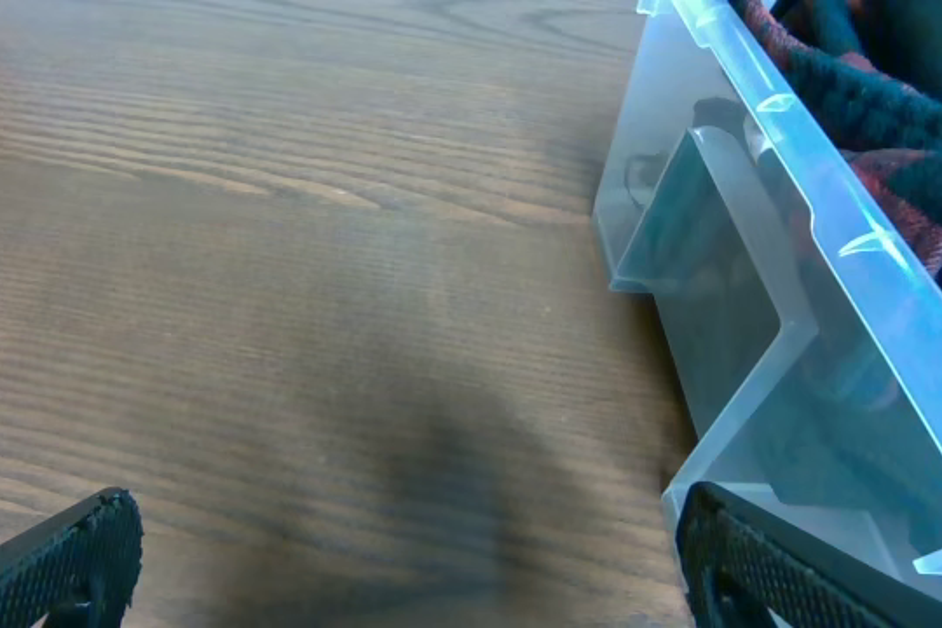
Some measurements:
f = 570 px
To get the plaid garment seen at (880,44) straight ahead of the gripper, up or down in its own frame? It's up in the gripper's frame.
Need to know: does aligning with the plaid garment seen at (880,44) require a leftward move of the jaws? No
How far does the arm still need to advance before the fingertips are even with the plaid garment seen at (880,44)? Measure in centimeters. The plaid garment seen at (880,44): 11.7 centimeters.
